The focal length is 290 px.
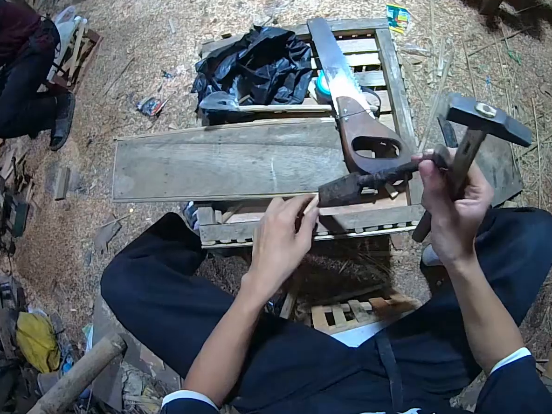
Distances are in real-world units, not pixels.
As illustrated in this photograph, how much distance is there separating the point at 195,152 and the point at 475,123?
1.434 ft

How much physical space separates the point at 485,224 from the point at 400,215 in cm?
15.3

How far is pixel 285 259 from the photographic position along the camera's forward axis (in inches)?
14.81

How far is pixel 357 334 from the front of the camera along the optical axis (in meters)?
0.514

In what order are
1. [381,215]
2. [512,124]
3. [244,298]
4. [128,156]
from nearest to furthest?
[512,124]
[244,298]
[381,215]
[128,156]

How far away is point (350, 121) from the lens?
0.435 metres

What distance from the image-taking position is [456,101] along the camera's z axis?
160 millimetres

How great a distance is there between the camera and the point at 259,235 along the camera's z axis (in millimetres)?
404

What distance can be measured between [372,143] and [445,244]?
24.2 centimetres

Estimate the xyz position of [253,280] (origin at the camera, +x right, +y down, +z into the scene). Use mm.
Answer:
(-32, 98, 377)

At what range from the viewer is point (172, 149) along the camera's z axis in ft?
1.629

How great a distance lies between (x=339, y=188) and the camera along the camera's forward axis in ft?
1.231

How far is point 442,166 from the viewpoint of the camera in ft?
0.717

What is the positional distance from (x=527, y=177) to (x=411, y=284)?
1.932 ft

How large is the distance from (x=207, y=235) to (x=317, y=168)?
22.3 centimetres

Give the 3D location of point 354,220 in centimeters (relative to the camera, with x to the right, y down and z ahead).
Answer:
(12.6, 2.2, 45.1)

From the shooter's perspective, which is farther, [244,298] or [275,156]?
[275,156]

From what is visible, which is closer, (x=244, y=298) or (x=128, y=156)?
(x=244, y=298)

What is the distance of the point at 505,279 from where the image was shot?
0.992 ft

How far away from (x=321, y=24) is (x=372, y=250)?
62.1cm

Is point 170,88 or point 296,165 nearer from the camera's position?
point 296,165

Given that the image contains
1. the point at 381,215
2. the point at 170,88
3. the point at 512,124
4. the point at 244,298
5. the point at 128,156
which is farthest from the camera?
the point at 170,88

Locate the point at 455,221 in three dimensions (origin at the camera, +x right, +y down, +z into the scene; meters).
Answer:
(0.172, 0.016, 0.239)
